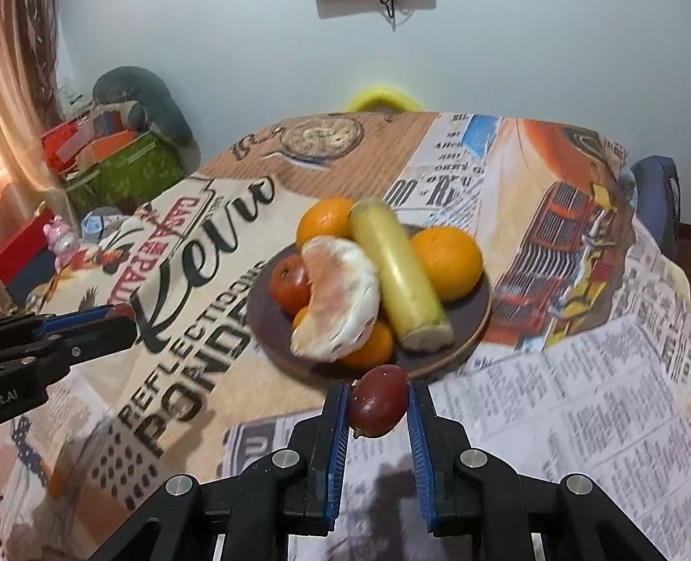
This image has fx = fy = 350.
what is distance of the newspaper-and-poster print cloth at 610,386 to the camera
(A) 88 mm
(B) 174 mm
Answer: B
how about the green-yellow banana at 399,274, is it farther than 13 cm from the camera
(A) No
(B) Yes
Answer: B
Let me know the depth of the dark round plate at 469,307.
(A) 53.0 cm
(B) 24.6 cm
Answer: B
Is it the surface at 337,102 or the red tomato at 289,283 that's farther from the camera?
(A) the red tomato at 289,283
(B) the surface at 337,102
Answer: B
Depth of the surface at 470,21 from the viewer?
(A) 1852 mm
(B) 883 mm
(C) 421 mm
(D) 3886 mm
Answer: B
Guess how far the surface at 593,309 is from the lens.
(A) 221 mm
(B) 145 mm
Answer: A
